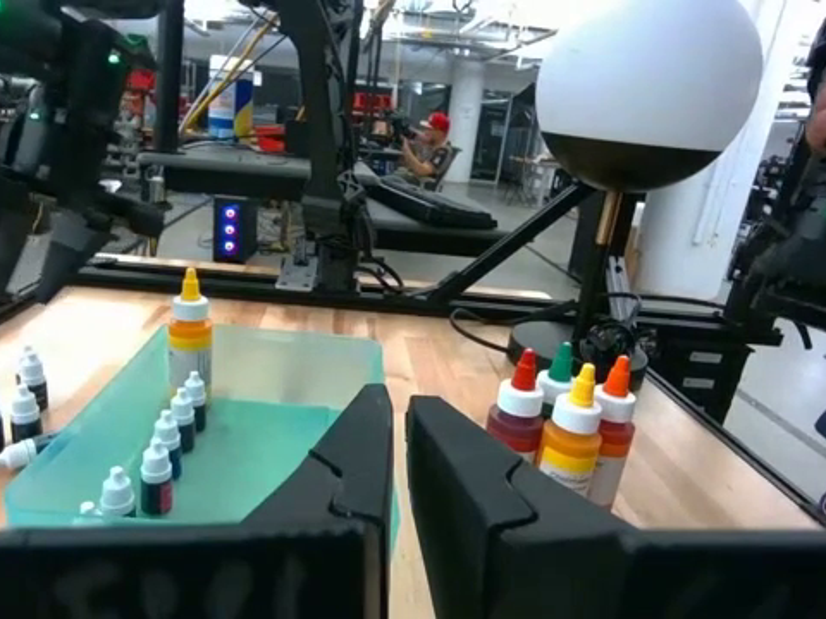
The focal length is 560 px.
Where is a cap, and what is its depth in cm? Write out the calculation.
Position in the image: (117, 496)
Edges: (116, 466), (116, 514)
Size in pixels = 514 - 466 = 48 px
Real size ≈ 3.2 cm
Depth = focal length × real size / size in pixels = 560 × 3.2 / 48 = 37.3 cm
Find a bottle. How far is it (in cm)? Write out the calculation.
Position in the image: (568, 444)
Edges: (551, 421), (598, 432)
Size in pixels = √((598 - 551)² + (432 - 421)²) = 48 px
Real size ≈ 3.1 cm
Depth = focal length × real size / size in pixels = 560 × 3.1 / 48 = 36.2 cm
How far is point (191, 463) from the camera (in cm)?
48.2
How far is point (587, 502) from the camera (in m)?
0.063
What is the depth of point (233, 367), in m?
0.582
